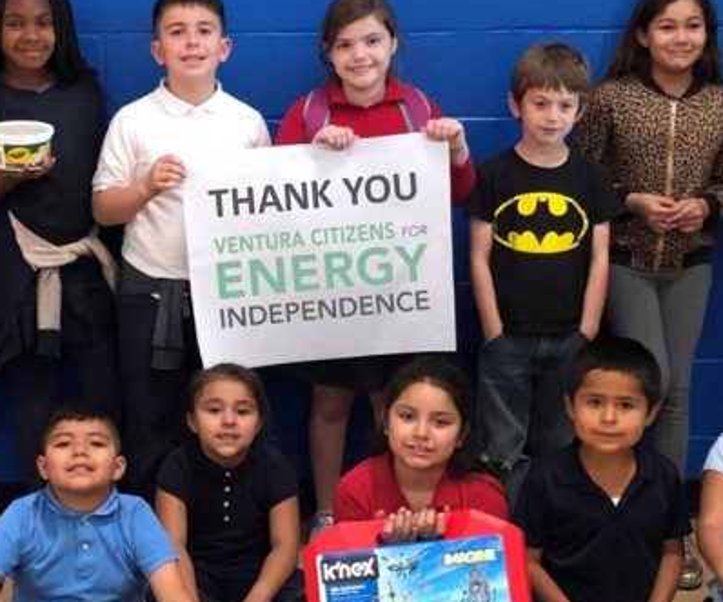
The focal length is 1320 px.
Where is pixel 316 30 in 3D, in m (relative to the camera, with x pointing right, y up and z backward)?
(-0.13, 0.77, -3.78)

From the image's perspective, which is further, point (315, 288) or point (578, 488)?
point (315, 288)

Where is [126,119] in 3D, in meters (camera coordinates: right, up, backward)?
(-0.63, 0.49, -3.53)

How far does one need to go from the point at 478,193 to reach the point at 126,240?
38.1 inches

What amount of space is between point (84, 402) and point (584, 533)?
3.89ft

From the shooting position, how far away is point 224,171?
3.49m

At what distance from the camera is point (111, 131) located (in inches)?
139

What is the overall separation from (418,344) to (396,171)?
47cm

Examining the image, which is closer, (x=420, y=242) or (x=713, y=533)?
(x=713, y=533)

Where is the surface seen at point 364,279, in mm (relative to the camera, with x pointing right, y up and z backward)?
(7, 59, -3570)

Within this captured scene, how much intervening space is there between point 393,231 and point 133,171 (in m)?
0.71

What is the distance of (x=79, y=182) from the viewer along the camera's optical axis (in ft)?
11.8

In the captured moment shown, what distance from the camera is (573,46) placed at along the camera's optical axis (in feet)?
12.5

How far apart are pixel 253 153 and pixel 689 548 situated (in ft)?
5.55

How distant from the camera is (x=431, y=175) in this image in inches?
138

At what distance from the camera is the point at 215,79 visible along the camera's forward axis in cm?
369

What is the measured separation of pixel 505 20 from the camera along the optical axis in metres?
3.78

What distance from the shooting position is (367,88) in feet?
11.6

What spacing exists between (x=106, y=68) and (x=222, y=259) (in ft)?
2.38

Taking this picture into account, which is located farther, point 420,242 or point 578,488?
point 420,242

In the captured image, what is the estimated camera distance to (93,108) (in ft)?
12.0
